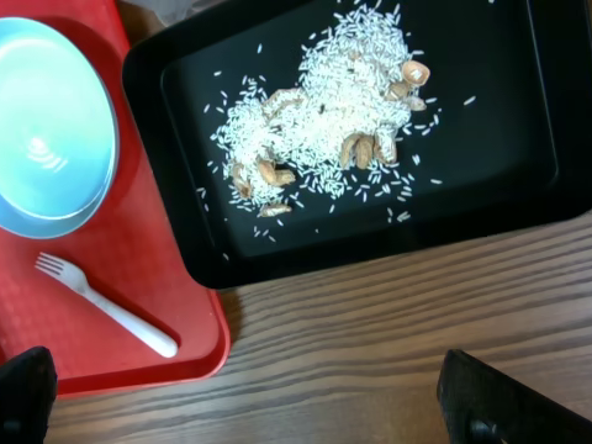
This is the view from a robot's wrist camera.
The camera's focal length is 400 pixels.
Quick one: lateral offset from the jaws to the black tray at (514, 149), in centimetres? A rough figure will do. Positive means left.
-17
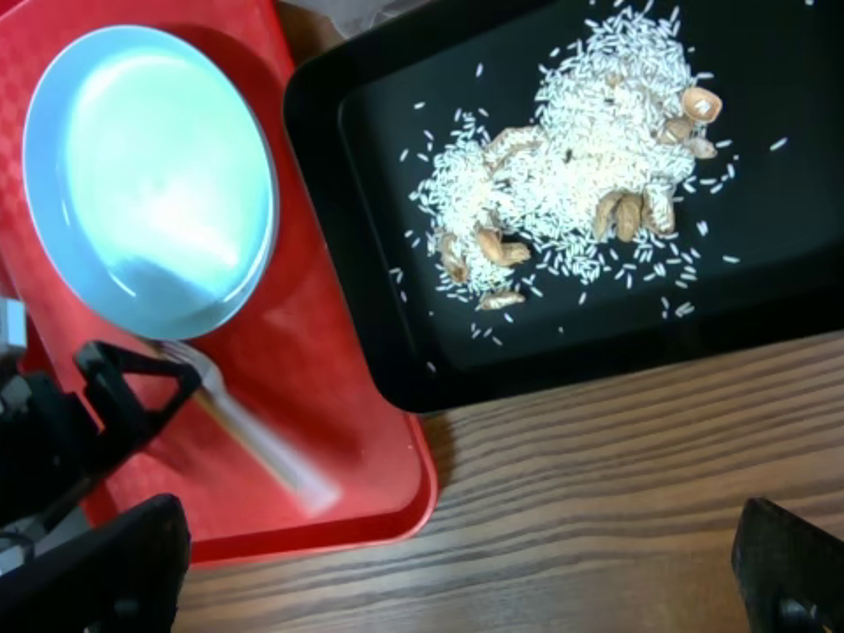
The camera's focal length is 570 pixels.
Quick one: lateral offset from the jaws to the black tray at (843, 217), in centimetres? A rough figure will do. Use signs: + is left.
-17
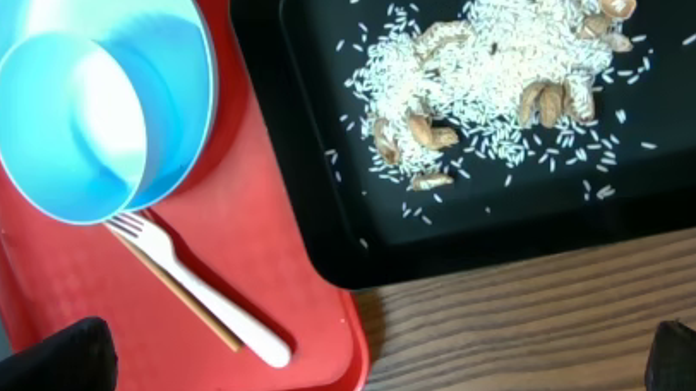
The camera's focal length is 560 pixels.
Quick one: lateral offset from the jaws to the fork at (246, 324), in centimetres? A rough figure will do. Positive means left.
9
